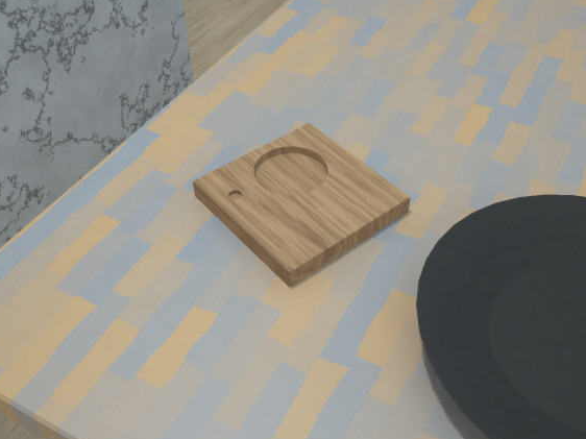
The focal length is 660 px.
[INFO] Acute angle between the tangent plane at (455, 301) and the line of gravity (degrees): 62 degrees
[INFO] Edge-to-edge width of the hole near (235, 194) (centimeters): 1 centimeter
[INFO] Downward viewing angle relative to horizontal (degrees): 45 degrees
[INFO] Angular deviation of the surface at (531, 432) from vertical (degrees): 62 degrees
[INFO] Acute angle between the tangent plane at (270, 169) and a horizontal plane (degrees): 0 degrees
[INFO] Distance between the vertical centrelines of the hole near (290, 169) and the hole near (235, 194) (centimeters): 5 centimeters
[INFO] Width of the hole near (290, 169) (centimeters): 5 centimeters
